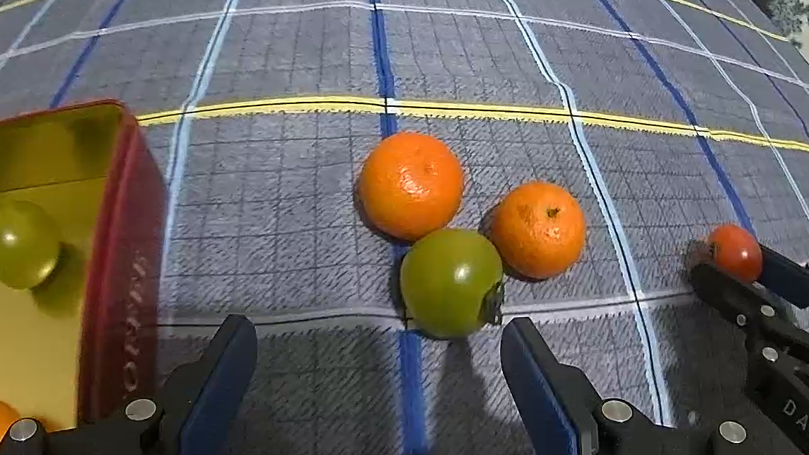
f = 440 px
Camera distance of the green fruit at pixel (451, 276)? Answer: 132mm
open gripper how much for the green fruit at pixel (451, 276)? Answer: 34mm
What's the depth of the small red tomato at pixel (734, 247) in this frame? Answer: 148mm
